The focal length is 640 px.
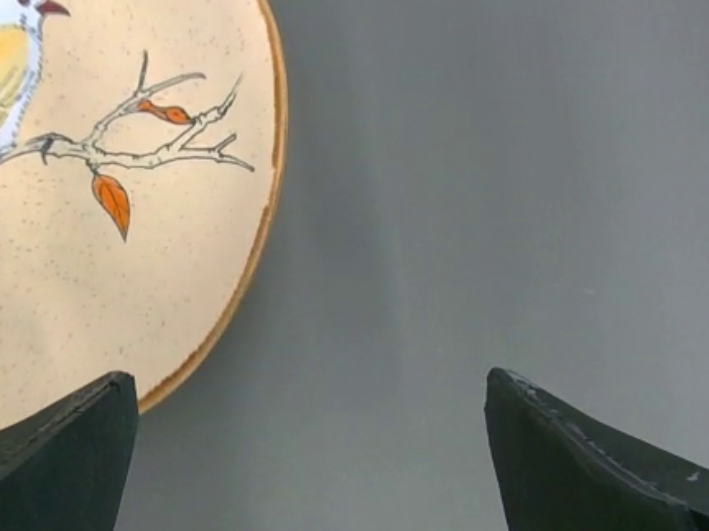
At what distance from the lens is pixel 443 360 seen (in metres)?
0.241

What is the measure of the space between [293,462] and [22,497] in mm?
149

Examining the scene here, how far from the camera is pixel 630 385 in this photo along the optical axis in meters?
0.258

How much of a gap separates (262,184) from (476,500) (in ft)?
0.470

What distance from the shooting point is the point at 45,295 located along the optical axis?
0.668 ft

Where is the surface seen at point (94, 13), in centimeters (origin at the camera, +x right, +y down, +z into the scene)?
(-8.5, -8.2, 20.8)

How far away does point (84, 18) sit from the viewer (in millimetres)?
207

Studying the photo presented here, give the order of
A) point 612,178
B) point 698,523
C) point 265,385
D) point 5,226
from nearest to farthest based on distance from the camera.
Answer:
point 698,523, point 5,226, point 265,385, point 612,178

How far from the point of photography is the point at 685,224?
26.3 centimetres

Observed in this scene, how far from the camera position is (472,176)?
244 millimetres

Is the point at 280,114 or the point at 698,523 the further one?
the point at 280,114

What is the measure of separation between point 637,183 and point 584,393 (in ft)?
0.276

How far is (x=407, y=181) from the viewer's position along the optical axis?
0.784ft

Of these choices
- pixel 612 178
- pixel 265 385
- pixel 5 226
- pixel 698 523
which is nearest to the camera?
pixel 698 523

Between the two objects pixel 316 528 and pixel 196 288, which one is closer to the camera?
pixel 196 288

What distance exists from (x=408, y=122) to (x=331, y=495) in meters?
0.139

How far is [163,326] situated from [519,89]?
0.512 ft

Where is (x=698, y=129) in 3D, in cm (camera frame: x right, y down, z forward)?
(13.4, -5.3, 26.5)

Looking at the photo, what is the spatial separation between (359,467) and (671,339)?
0.441ft

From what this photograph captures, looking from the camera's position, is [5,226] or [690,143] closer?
[5,226]

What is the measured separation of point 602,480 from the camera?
8.9 cm

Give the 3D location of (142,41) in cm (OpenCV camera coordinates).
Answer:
(-7.0, -7.3, 21.0)

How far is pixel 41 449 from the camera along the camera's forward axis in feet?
0.309
